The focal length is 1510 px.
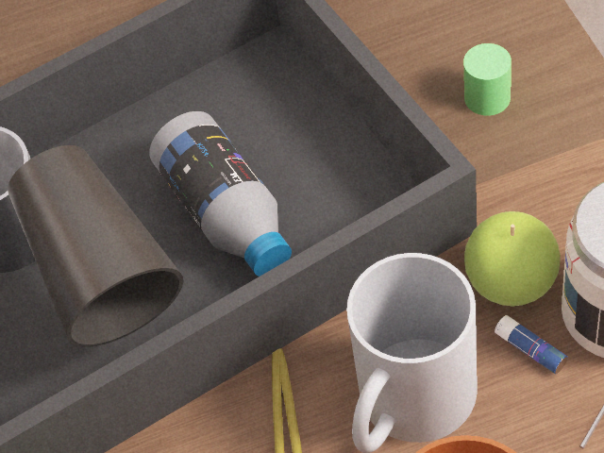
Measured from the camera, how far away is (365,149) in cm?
110.6

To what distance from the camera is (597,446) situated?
95.8cm

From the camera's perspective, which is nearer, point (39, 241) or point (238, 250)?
point (39, 241)

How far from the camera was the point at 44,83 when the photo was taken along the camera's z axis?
108.6 cm

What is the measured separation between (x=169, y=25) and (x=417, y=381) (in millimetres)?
362

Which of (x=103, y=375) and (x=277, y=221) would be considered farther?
(x=277, y=221)

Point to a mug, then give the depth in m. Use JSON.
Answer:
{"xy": [411, 326], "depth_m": 0.996}

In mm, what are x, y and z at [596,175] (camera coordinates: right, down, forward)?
(211, -37, 1075)

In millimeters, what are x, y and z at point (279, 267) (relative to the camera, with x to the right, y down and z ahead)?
(-14, 26, 970)

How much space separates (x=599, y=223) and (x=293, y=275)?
19.5 cm

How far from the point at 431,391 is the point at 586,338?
12.6cm

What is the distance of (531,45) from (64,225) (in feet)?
1.336

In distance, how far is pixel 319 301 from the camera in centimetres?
100.7

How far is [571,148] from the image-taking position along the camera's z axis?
1091mm

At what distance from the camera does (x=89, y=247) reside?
934 mm

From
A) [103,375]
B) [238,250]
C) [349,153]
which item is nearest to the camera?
[103,375]

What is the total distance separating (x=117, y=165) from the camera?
1.122 m

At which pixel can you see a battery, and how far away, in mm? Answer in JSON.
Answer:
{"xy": [530, 344], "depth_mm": 989}

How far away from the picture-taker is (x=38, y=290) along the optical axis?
41.99 inches
